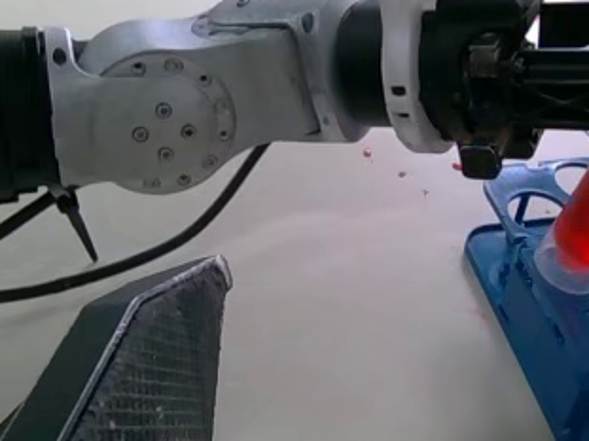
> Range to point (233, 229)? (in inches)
~13.7 inches.
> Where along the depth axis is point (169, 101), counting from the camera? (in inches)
~9.9 inches.
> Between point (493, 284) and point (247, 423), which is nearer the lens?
Point (247, 423).
